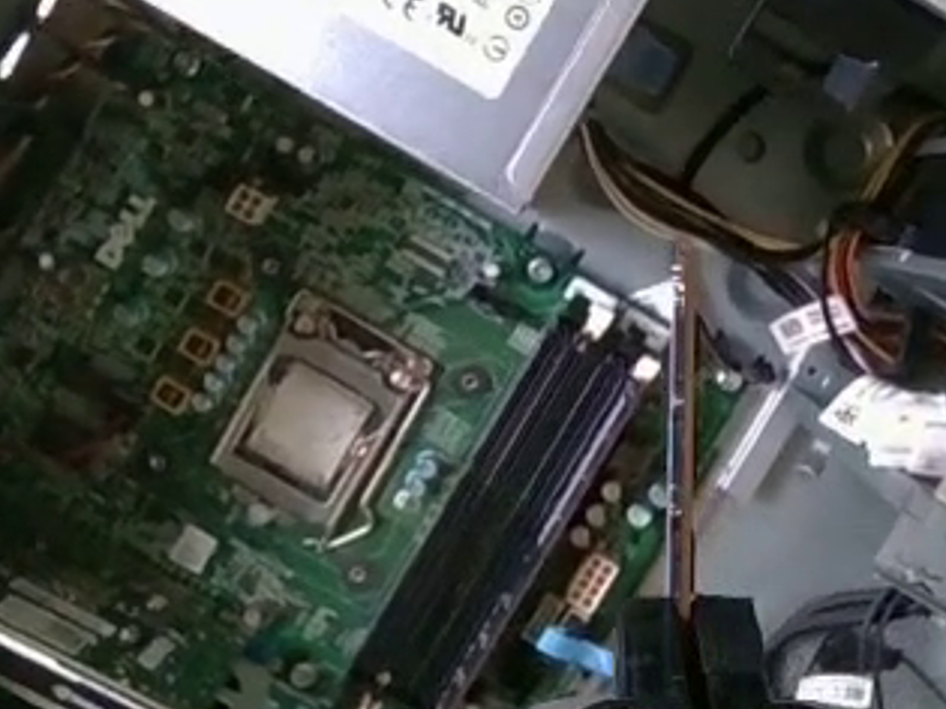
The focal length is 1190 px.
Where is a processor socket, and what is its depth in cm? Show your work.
Pixel: (325, 416)
Edge pixels: (271, 507), (372, 326)
Apparent span = √((372 − 271)² + (507 − 326)²) = 207 px
Real span ≈ 6.8 cm
Depth = focal length × real span / apparent span = 1190 × 6.8 / 207 = 39.1 cm
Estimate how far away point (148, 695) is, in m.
0.323
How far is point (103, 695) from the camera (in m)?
0.322
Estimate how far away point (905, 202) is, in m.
0.346
